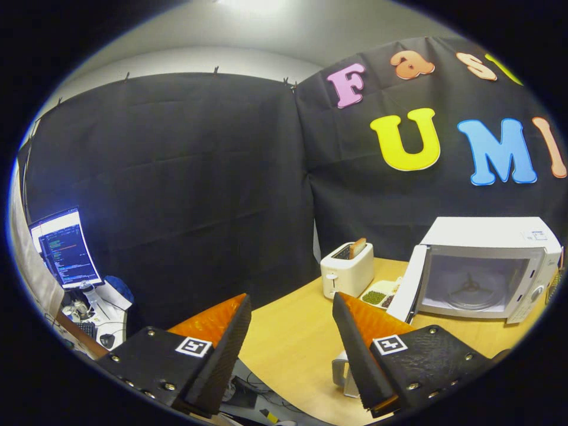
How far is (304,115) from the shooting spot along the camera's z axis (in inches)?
45.11

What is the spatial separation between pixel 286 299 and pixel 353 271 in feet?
0.949

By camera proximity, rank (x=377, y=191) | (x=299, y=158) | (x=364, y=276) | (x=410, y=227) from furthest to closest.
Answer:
(x=299, y=158) > (x=377, y=191) > (x=410, y=227) > (x=364, y=276)

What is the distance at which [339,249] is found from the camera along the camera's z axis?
2.052ft

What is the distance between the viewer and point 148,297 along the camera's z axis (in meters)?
0.676

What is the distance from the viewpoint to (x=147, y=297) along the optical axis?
2.214ft

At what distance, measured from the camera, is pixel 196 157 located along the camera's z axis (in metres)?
0.816

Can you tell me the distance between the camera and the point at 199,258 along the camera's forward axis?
32.25 inches

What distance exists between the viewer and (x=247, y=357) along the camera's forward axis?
0.348 meters

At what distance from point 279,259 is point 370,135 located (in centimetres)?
88.7

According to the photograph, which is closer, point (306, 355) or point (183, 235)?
point (306, 355)

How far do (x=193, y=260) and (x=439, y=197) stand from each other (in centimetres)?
113.0

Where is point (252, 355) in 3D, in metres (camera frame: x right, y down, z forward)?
(-0.087, 0.409, 0.356)

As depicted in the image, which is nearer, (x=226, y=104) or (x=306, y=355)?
(x=306, y=355)

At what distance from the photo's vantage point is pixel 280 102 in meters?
1.065

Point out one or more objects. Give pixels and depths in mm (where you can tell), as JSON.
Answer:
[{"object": "turntable spider", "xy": [468, 290]}, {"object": "white toaster", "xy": [347, 269], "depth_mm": 513}, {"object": "white microwave", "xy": [491, 266]}, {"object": "lit monitor", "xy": [64, 247]}, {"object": "wooden table", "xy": [293, 337], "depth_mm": 419}, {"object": "cluttered desk", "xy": [92, 322]}]

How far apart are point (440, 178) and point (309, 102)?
975 millimetres

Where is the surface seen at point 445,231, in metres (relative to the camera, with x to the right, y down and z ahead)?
(0.415, 0.050, 0.371)
